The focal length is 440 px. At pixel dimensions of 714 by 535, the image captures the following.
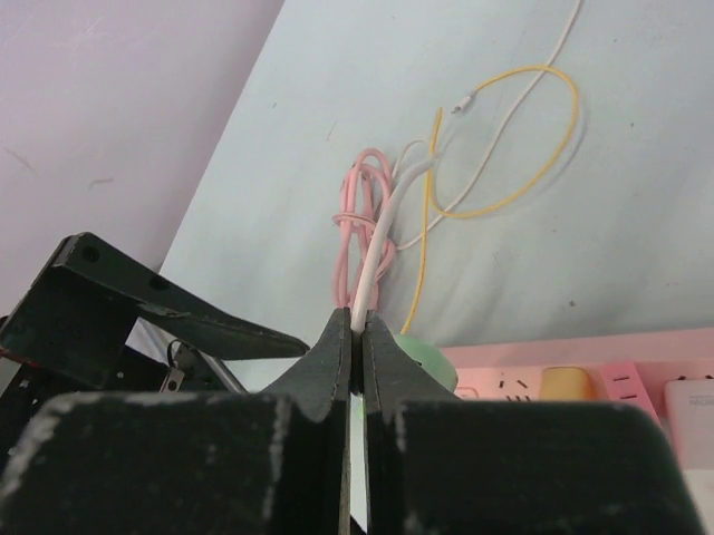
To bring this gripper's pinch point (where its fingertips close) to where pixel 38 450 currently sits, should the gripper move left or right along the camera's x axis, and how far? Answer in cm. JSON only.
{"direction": "left", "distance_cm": 2.2}

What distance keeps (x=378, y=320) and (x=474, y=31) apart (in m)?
0.396

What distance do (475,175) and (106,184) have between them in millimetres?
545

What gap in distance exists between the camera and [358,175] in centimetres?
40.0

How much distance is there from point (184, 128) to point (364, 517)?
0.602 metres

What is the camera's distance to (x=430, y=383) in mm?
84

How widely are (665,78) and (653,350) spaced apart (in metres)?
0.200

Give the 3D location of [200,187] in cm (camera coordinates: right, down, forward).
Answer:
(-24.9, -12.3, 68.8)

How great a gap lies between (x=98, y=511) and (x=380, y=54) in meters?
0.539

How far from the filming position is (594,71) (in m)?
0.338

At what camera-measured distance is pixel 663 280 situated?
275 mm

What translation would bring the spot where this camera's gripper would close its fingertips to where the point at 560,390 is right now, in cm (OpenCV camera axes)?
(11.7, 5.5, 9.5)

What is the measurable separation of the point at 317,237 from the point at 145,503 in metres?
0.463

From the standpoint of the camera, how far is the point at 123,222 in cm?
67.9

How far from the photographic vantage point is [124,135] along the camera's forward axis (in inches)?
24.87

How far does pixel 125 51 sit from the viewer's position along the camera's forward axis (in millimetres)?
593

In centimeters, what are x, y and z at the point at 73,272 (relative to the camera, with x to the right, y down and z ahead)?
(-13.0, 0.3, 19.7)

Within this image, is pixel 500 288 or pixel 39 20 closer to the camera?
pixel 500 288

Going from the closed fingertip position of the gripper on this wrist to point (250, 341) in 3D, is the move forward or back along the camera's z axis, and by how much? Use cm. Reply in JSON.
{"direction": "forward", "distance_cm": 7.3}

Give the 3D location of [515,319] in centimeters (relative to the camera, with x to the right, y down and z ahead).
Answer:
(12.0, 4.1, 32.8)

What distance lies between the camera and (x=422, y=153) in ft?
1.395

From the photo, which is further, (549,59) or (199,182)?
(199,182)

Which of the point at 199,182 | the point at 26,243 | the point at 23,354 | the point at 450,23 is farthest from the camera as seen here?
the point at 199,182

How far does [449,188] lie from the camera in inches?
15.60

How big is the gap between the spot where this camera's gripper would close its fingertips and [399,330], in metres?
0.249

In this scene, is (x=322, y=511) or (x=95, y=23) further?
(x=95, y=23)

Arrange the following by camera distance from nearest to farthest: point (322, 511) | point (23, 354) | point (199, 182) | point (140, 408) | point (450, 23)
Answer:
point (140, 408)
point (322, 511)
point (23, 354)
point (450, 23)
point (199, 182)
